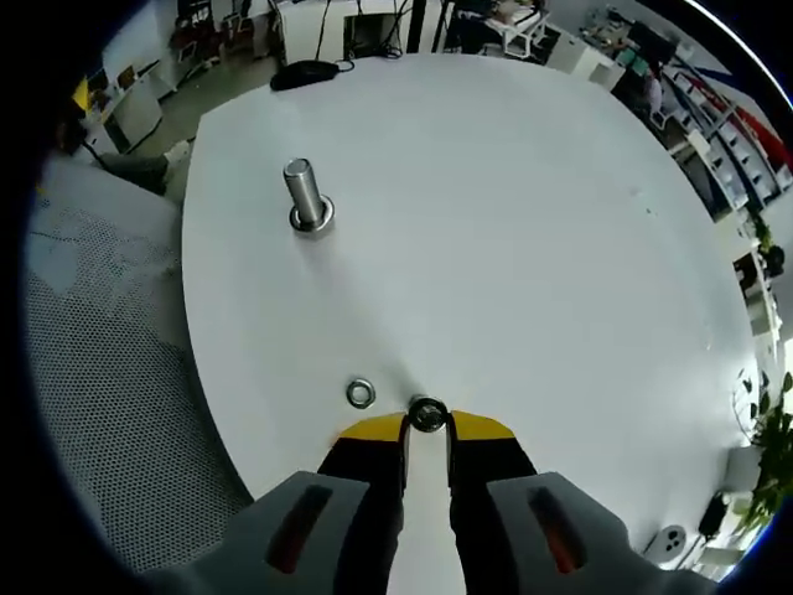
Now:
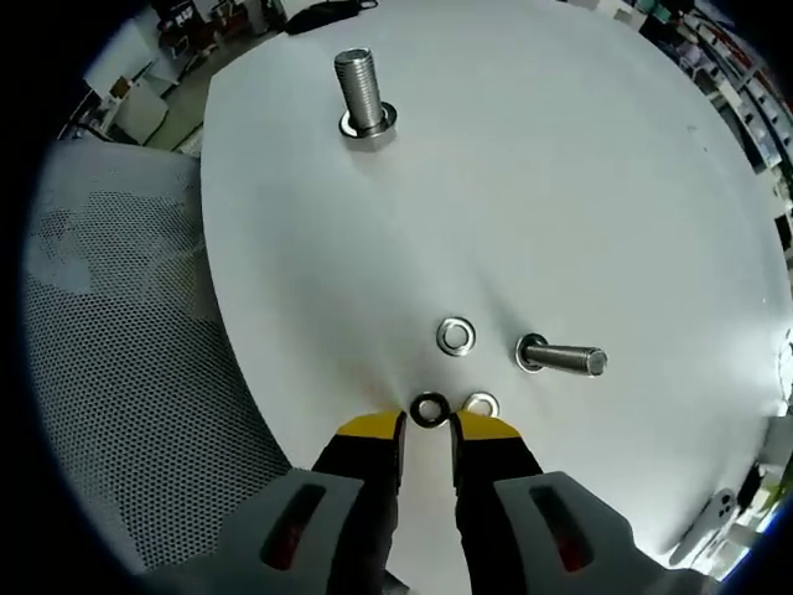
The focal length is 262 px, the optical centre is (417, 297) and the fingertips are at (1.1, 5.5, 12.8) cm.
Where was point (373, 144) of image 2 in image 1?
[315, 235]
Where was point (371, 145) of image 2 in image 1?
[313, 236]
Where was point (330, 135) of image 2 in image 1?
[284, 219]
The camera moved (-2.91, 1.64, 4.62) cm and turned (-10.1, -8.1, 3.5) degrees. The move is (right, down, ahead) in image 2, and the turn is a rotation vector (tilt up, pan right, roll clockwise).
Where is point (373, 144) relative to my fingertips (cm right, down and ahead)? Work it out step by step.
Same point in image 1: (315, 235)
Lens distortion: too large to triangulate
Estimated depth ~ 13.7 cm
Right of the camera ~ -2.6 cm
Down from the camera ~ -9.2 cm
Offset = (right, down, depth) - fingertips = (-2.6, -9.2, 13.7) - (1.1, 5.5, 12.8) = (-3.7, -14.7, 0.9) cm
Would closing now pinch that exact spot? no
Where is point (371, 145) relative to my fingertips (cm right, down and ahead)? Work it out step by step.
Same point in image 1: (313, 236)
Lens distortion: too large to triangulate
Estimated depth ~ 13.8 cm
Right of the camera ~ -2.8 cm
Down from the camera ~ -9.2 cm
Offset = (right, down, depth) - fingertips = (-2.8, -9.2, 13.8) - (1.1, 5.5, 12.8) = (-3.9, -14.7, 1.0) cm
Would closing now pinch that exact spot? no
